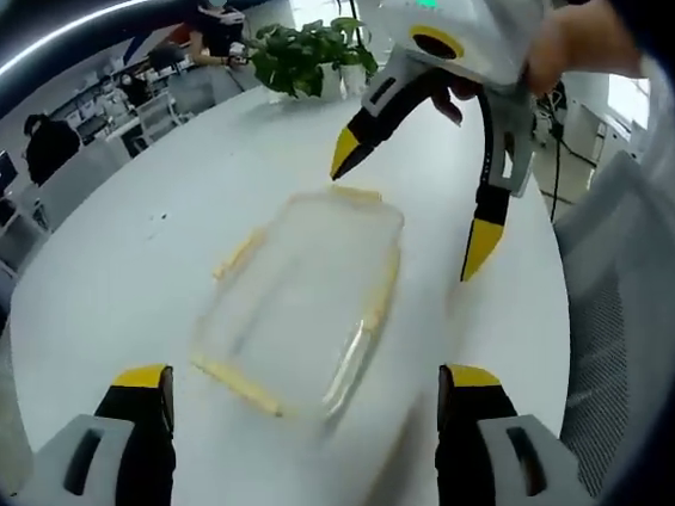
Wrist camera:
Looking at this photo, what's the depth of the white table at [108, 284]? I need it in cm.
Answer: Somewhere near 27 centimetres.
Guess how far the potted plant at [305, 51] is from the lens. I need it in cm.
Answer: I'd estimate 50 centimetres.
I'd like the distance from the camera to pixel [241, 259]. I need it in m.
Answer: 0.27 metres, roughly.
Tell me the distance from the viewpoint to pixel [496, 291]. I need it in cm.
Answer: That's 21 centimetres.
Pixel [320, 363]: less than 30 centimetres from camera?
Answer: Yes
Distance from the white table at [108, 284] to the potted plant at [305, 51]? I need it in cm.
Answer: It comes to 68 centimetres.
